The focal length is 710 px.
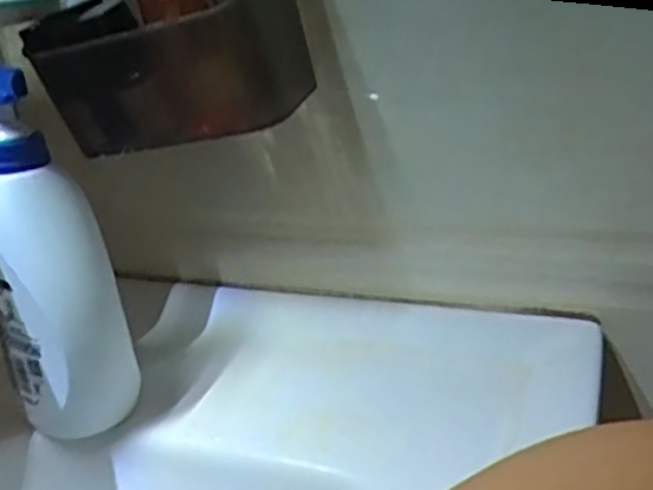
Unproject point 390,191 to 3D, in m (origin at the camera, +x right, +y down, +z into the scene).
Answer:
(0.045, -0.038, 0.499)

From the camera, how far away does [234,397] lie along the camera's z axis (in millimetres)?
471

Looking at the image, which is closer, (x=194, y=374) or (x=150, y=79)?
(x=150, y=79)

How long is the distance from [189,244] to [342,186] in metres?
0.14

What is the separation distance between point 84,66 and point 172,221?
0.16 m

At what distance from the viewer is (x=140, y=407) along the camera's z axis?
1.543ft

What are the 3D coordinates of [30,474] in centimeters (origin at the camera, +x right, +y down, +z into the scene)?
(-18.3, 14.2, 44.6)

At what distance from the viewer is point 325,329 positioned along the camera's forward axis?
1.695 ft

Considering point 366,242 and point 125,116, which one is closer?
point 125,116

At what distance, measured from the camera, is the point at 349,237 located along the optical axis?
1.701 ft

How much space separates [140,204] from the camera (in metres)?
0.57

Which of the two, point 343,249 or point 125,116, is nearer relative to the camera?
point 125,116

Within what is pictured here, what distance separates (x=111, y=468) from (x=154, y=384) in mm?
61

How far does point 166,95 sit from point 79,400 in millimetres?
188

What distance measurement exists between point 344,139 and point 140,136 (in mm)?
138

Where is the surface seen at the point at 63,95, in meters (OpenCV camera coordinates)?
(-0.166, -0.095, 0.456)

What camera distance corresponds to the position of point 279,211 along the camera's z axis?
20.88 inches

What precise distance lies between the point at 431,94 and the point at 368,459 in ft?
0.87

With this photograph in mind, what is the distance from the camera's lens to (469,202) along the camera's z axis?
479mm

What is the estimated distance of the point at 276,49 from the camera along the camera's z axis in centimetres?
41.3

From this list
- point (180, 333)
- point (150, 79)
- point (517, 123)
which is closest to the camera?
point (150, 79)

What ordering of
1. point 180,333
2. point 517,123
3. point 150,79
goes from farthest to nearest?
point 180,333, point 517,123, point 150,79

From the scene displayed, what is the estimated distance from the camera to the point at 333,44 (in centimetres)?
48.2
